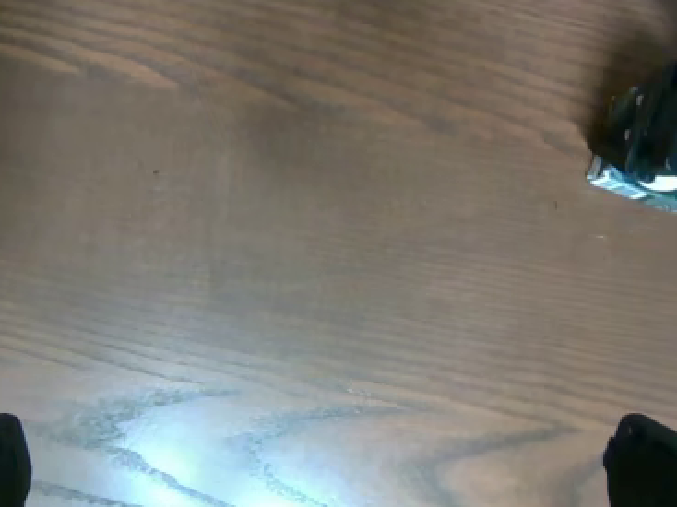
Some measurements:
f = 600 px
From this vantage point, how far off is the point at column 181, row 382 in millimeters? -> 371
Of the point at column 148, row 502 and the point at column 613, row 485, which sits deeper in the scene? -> point at column 148, row 502
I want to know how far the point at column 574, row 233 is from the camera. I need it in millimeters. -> 407
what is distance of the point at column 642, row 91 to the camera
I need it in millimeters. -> 351
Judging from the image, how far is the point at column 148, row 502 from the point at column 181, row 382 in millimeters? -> 75
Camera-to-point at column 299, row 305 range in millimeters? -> 382
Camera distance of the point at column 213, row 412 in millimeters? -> 373
